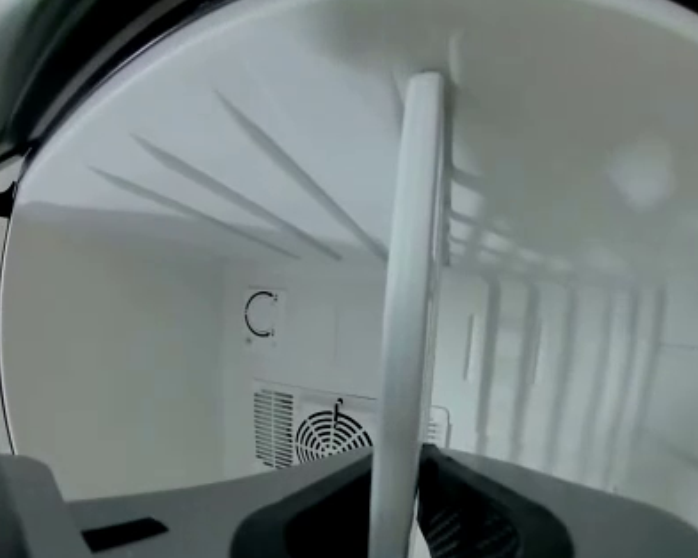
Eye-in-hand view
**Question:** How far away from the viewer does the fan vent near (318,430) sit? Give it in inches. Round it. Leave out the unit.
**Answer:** 9

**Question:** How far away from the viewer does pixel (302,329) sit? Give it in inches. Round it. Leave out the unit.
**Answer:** 10

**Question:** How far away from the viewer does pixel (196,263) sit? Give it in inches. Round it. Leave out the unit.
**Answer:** 10

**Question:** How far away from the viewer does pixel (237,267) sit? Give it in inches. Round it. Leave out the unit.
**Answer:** 11

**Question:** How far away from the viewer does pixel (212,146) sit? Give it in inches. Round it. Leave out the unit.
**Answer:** 4

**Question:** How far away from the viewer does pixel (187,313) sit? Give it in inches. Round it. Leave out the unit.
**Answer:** 9

